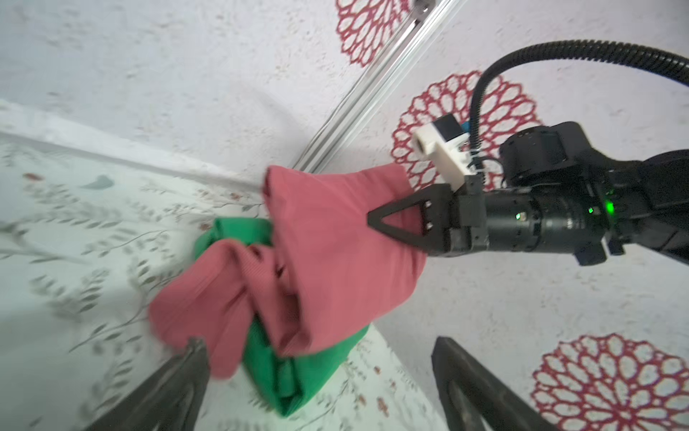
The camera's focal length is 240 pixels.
closest to cam between the surface at (184,186) and the surface at (429,24)? surface at (184,186)
i need the depth for the surface at (375,339)
Measure in centimeters. Digits only. 31.3
Tell which is farther away: the surface at (122,380) or the surface at (98,209). surface at (98,209)
What distance is the surface at (141,357) from the camera at? Measure in centimeters. Digits only. 13.8
what is distance of the surface at (415,353) to the camera
Measure in centimeters. Digits only. 38.8
